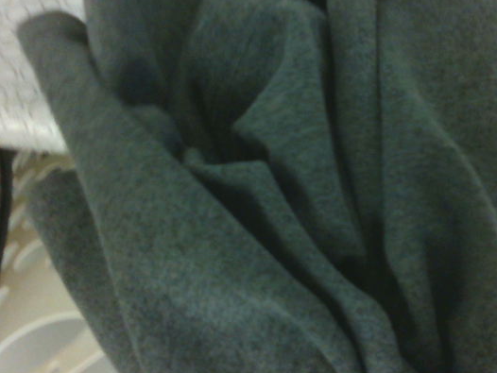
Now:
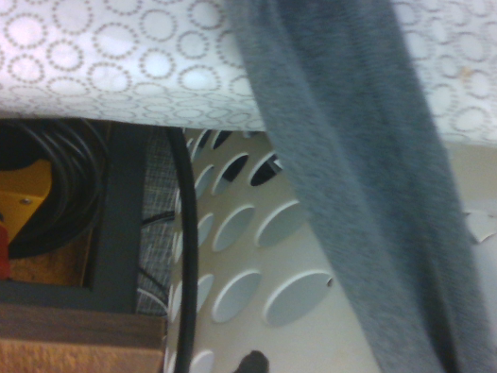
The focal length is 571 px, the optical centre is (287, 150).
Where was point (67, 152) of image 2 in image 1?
out of view
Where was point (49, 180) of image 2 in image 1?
out of view
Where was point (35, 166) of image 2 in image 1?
out of view
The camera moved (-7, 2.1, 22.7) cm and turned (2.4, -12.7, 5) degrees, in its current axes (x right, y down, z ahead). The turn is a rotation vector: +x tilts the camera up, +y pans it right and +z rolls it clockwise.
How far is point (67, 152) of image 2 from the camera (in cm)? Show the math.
In image 1: out of view, so can't triangulate
Depth ≈ 43.7 cm
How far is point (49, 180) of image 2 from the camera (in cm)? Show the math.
In image 1: out of view, so can't triangulate
Depth ≈ 43.8 cm
